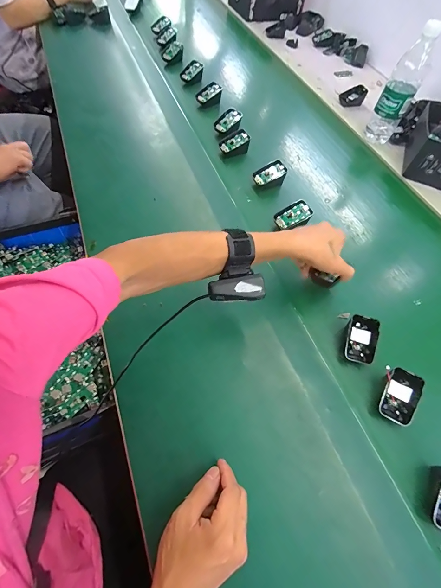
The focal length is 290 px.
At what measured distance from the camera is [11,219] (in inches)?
25.37

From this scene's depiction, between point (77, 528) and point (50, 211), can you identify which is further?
point (50, 211)

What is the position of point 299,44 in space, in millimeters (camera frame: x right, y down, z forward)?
(278, -883, 1006)

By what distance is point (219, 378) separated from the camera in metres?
0.43

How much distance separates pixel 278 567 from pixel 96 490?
0.32 metres

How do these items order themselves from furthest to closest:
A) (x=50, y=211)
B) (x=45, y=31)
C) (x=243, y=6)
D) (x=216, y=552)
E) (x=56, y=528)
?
1. (x=243, y=6)
2. (x=45, y=31)
3. (x=50, y=211)
4. (x=56, y=528)
5. (x=216, y=552)

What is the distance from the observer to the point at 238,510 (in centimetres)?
29.8

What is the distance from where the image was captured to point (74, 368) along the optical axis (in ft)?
1.71

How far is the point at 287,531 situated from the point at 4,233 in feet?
2.45

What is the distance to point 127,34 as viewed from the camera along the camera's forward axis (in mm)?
949

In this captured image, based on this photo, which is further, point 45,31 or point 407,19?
point 45,31

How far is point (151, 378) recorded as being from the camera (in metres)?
0.42

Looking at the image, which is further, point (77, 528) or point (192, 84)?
point (192, 84)

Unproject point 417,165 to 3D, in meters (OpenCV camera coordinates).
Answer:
(0.430, -0.280, 0.624)

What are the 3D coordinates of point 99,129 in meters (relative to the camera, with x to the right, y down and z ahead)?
(-0.301, -0.410, 0.714)

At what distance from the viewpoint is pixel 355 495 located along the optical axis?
0.35 meters

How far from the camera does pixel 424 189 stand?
63.3 cm

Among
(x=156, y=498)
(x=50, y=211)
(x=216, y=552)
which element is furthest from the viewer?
(x=50, y=211)

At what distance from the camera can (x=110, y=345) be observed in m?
0.45

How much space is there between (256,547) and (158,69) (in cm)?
114.8

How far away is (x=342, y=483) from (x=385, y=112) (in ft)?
2.47

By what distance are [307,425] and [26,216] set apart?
0.72 metres

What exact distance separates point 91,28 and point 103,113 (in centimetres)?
50.3
